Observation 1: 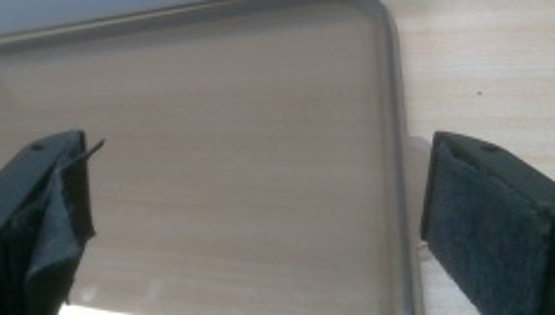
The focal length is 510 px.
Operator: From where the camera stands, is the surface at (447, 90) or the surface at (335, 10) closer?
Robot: The surface at (447, 90).
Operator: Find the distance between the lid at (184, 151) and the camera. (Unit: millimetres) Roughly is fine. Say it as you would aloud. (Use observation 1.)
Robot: Two hundred fourteen millimetres.
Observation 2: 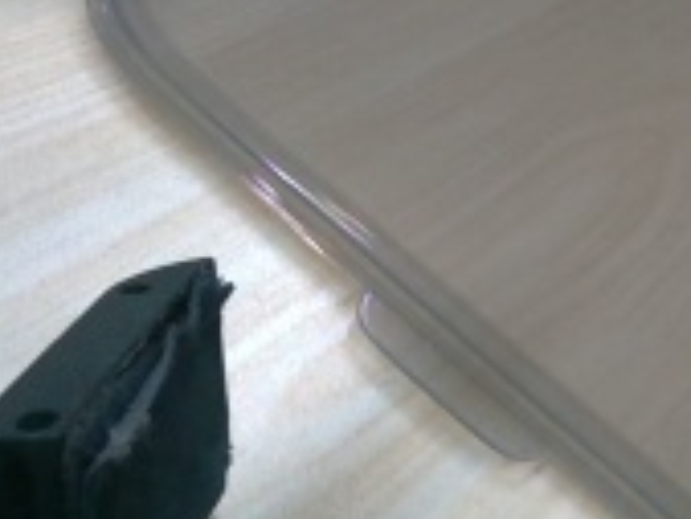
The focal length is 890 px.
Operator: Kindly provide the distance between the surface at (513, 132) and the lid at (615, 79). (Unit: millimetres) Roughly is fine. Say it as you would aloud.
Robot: Forty-four millimetres.
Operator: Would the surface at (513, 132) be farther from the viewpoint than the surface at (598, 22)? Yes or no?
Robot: No.
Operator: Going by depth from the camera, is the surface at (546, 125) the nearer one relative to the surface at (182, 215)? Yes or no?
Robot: No.
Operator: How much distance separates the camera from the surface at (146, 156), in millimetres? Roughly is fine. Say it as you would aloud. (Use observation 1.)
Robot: Two hundred eighteen millimetres.
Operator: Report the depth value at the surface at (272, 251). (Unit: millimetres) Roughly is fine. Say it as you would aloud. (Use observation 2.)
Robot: One hundred seventy-three millimetres.
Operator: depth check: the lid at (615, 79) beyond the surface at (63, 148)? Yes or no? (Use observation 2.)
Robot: Yes.
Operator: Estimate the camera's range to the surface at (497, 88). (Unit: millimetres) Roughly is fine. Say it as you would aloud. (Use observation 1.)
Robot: Two hundred one millimetres.
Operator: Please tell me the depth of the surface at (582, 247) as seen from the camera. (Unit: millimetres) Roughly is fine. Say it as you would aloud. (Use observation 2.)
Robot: One hundred ninety-four millimetres.
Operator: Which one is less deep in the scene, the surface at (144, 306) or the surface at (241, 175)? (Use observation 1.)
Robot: The surface at (144, 306).
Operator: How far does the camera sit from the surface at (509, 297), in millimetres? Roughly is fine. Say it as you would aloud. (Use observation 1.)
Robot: Eighty-three millimetres.
